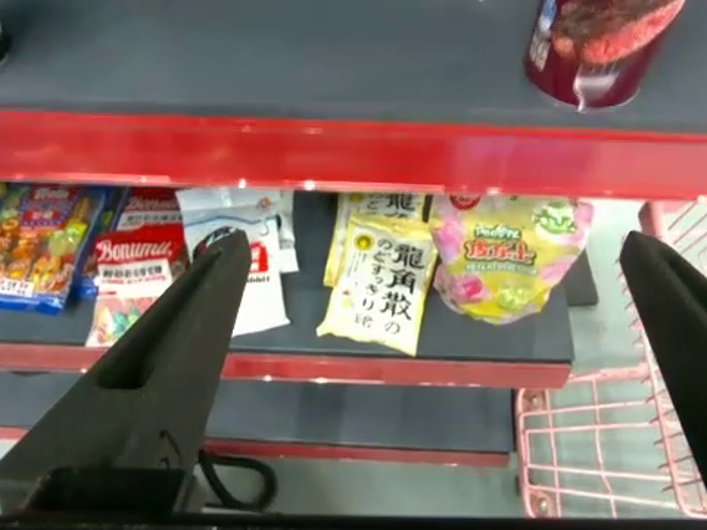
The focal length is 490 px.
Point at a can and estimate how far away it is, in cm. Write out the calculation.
Location: (595, 36)
Edge pixels: (526, 55), (653, 55)
Apparent span = 653 - 526 = 127 px
Real span ≈ 6.2 cm
Distance = focal length · real span / apparent span = 490 · 6.2 / 127 = 23.9 cm
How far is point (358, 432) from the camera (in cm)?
97.3
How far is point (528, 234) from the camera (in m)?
0.53
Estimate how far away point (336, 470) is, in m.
1.05
